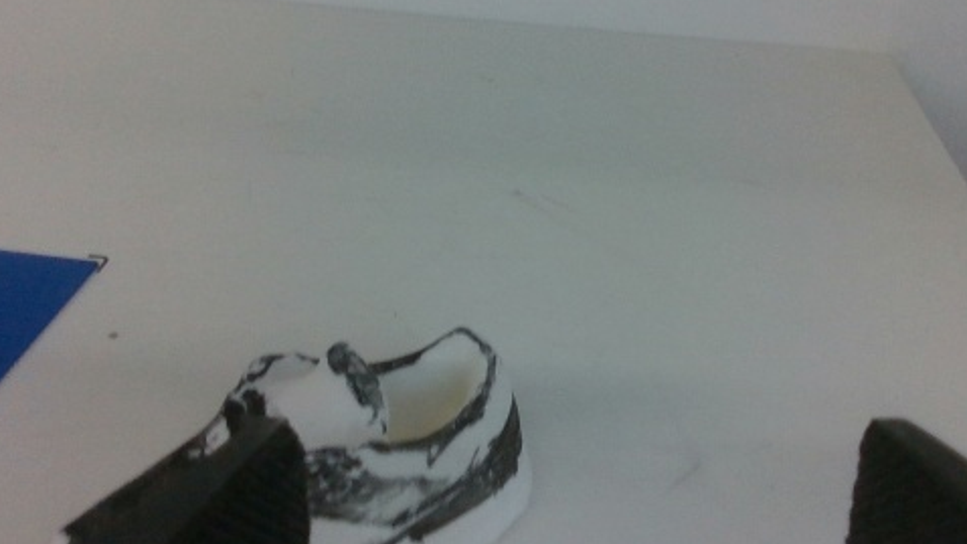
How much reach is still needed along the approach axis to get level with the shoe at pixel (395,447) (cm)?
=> 9.5 centimetres
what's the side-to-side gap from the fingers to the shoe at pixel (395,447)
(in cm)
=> left 4.1 centimetres
